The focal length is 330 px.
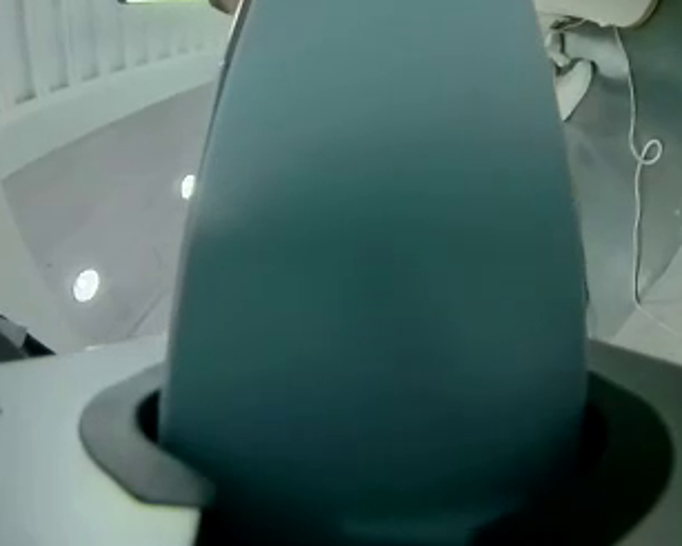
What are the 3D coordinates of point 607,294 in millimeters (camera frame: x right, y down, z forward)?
(786, 116, 876)

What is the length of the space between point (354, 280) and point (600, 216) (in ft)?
3.963

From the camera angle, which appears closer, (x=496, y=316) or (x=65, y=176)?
(x=496, y=316)

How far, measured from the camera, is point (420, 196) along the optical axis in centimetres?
6.6

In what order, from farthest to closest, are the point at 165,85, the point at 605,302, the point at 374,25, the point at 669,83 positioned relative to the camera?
the point at 165,85 → the point at 605,302 → the point at 669,83 → the point at 374,25

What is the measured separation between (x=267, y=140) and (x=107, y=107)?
2.395 meters

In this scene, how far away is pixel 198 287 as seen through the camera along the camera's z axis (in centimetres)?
6.8

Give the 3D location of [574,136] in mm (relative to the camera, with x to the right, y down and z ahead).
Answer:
(933, -482, 1078)

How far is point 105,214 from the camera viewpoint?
393.8cm

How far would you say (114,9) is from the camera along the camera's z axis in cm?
154.6

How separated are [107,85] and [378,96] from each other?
2480 mm

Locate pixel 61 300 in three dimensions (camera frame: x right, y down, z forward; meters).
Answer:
(-3.466, 0.582, 3.740)

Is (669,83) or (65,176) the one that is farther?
(65,176)

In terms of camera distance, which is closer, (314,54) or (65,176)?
(314,54)

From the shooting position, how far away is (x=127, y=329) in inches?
201.29

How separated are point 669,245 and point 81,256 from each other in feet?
16.980

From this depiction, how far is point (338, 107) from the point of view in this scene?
0.217ft

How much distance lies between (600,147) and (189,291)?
131.2 centimetres

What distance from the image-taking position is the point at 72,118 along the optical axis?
1.515 metres

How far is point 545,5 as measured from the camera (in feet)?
2.154

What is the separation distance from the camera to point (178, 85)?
224.4 cm

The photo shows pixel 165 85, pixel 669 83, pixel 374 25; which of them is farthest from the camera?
pixel 165 85

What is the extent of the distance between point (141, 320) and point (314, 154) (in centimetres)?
627.8
